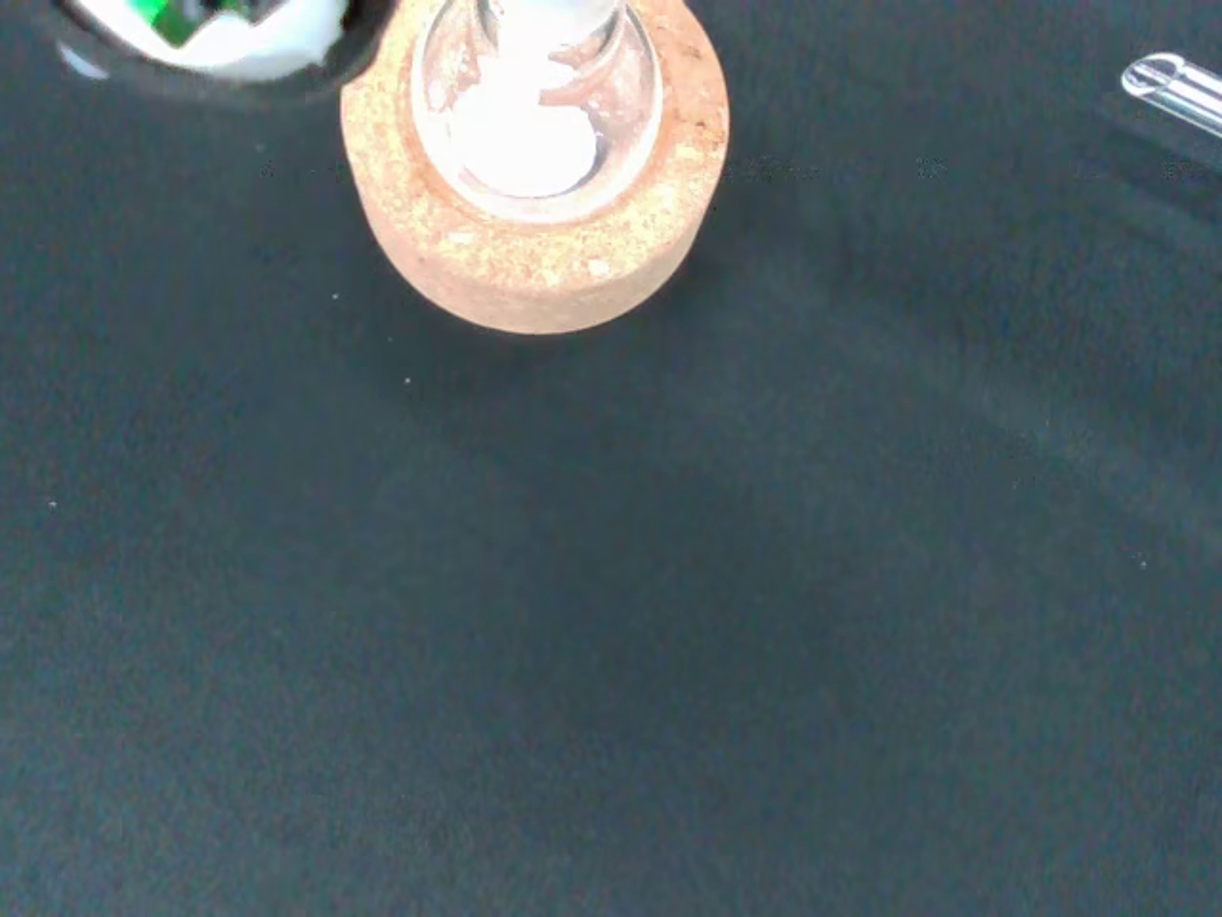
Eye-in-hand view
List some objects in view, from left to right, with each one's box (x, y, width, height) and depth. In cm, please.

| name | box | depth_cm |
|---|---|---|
| clear glass tube | [411, 0, 252, 224] | 22.1 |
| clear glass tube | [1121, 53, 101, 85] | 28.1 |

